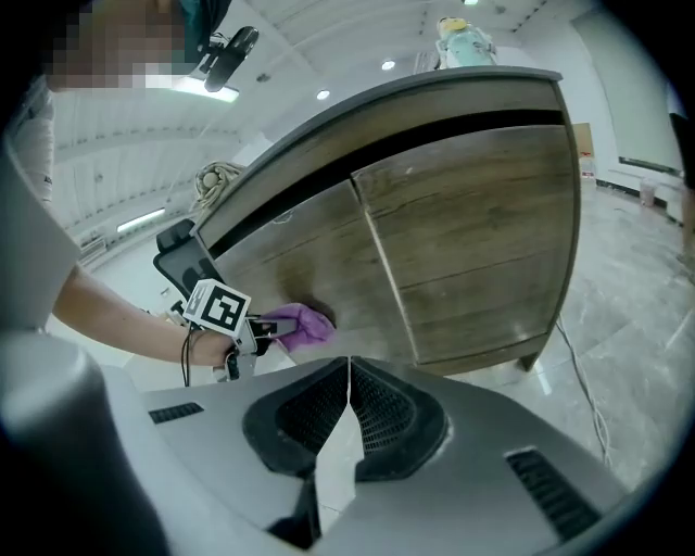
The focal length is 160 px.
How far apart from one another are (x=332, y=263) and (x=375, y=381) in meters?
0.22

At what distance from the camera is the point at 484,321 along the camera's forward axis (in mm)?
281

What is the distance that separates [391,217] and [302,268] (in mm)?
180

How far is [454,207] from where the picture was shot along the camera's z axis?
197 mm

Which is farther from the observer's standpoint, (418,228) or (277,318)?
(277,318)

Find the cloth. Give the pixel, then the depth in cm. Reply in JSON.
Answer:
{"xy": [314, 323], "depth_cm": 33.4}

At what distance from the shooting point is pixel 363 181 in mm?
207

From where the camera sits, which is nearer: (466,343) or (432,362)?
(466,343)

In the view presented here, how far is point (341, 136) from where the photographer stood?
17.5 centimetres

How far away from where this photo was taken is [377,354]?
1.290 ft

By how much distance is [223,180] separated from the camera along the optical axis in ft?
0.76

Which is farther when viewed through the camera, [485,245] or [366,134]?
[485,245]

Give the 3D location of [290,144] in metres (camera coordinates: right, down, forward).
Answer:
(-0.083, -0.191, 0.189)

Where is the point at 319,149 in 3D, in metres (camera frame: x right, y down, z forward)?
(-0.039, -0.176, 0.188)

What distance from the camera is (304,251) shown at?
0.28 meters

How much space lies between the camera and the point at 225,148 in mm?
2249

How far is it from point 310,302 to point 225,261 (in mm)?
227

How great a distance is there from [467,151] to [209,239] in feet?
1.67
